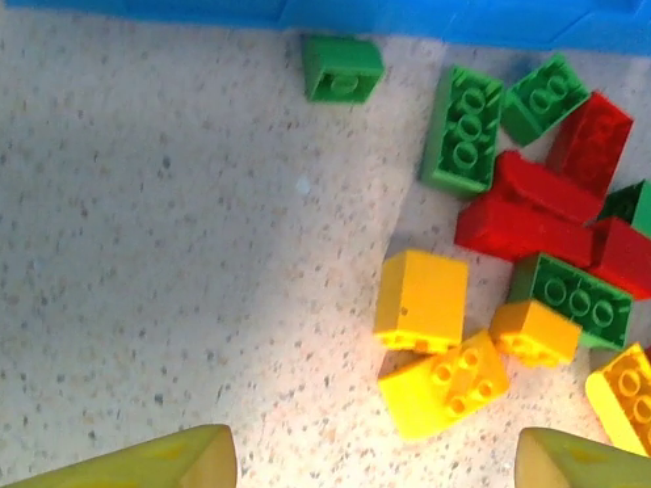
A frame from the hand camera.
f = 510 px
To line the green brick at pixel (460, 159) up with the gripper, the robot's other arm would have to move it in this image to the left.
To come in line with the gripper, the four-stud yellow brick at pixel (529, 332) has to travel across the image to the left.
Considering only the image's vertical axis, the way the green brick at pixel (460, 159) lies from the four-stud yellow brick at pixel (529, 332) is up.
